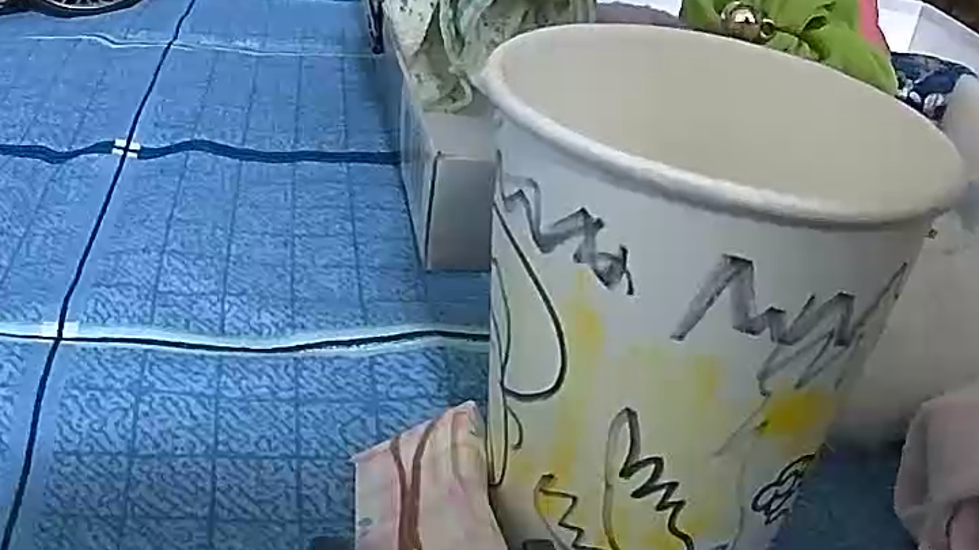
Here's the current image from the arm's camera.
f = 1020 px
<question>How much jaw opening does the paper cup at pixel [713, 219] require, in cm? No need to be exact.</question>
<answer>6 cm</answer>
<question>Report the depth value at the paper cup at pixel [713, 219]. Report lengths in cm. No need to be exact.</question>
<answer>12 cm</answer>
